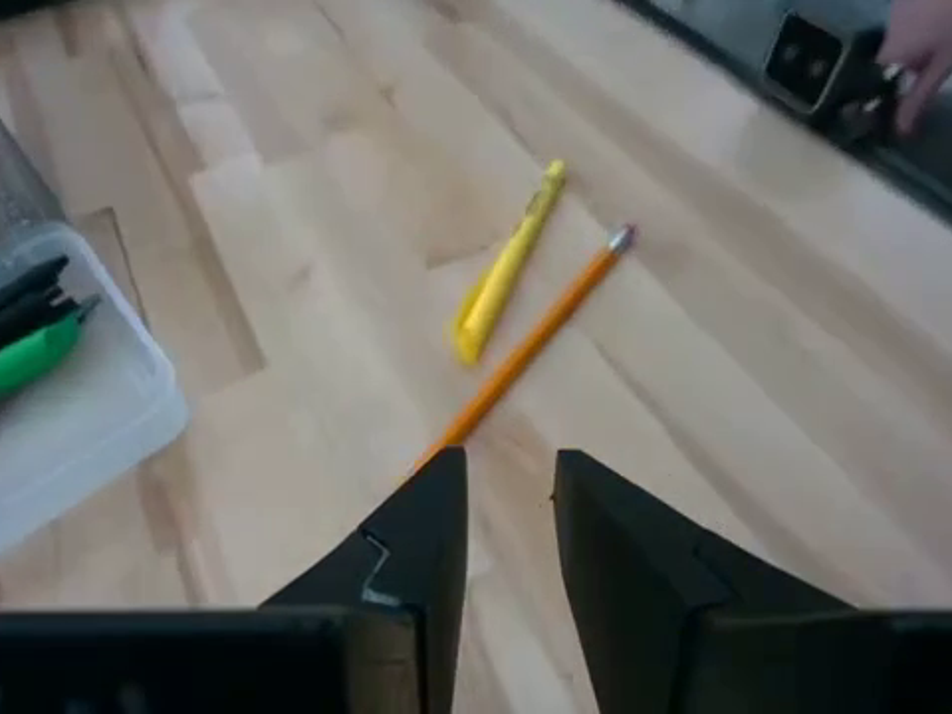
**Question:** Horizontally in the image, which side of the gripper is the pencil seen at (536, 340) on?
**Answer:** right

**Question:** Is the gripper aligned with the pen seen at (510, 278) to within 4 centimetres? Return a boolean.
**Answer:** true

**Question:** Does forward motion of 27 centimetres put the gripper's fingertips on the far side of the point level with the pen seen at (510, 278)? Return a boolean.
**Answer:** true

